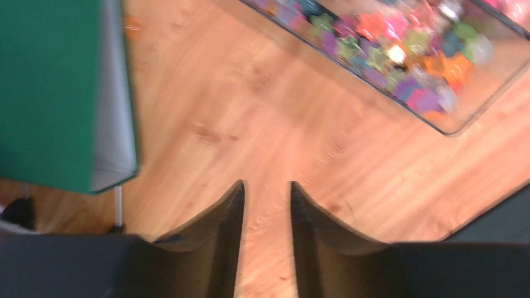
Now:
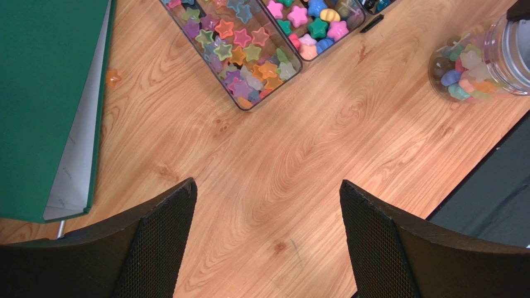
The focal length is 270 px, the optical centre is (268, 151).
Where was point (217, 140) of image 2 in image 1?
[259, 95]
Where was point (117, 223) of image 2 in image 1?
on the gripper
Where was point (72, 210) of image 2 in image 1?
[122, 174]
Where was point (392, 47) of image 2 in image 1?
out of view
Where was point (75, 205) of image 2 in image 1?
[124, 167]
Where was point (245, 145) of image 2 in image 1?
[292, 98]
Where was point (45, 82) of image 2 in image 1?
[64, 44]
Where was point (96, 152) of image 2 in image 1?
[134, 114]
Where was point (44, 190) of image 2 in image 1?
[89, 163]
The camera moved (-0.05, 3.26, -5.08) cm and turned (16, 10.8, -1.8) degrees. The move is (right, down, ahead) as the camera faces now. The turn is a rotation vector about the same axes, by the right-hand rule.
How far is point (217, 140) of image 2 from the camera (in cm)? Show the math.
Match in image 1: (259, 95)
Lens distortion: small
Without the rotation = (259, 95) rotated by (-16, -10.8, 1.8) degrees = (208, 170)
Shift in y = 170 - 140 = 30 px
Pixels from centre = 170 - 151 = 19 px
Depth = (focal length * move down - pixels from centre * move ahead) / shift = (270 * 3.26 - 19 * (-5.08)) / 30 = (880.2 - (-96.52)) / 30 = 976.72 / 30 = 32.6 cm
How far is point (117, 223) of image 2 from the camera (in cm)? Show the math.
Match in image 1: it moves with the camera, so can't triangulate
Depth ≈ 8.6 cm
